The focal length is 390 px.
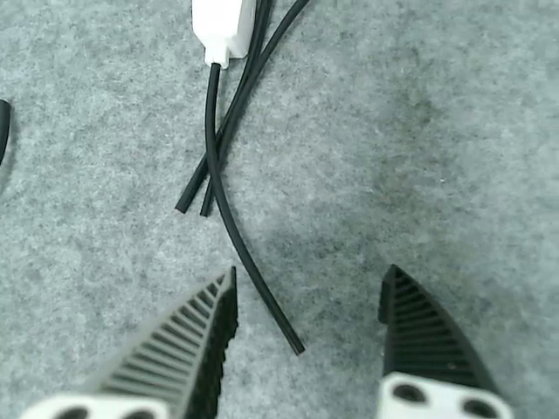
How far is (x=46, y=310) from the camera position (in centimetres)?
16.6

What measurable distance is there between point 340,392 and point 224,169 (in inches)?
3.98

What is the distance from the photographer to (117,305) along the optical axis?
6.44 inches

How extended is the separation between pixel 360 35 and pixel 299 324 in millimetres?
131

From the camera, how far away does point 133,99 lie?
18.3cm

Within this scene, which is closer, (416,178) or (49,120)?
(416,178)

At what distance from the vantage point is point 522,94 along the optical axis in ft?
0.552

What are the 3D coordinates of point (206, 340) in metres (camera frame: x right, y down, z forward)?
(-0.017, 0.030, 0.092)

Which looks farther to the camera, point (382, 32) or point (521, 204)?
point (382, 32)

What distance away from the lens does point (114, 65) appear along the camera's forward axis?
0.188 meters

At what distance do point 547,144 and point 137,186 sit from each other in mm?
174

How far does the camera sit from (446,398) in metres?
0.072

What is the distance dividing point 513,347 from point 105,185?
178 mm

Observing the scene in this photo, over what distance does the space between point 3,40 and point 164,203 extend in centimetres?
12.3

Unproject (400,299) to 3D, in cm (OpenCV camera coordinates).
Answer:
(3.4, 2.4, 10.7)

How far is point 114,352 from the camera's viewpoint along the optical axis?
0.160 metres

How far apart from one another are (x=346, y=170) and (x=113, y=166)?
0.103 m

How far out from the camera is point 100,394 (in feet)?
0.253

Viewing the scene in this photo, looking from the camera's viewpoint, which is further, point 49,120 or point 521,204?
point 49,120

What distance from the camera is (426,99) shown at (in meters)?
0.171

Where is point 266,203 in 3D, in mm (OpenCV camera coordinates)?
(-4, -3, 168)
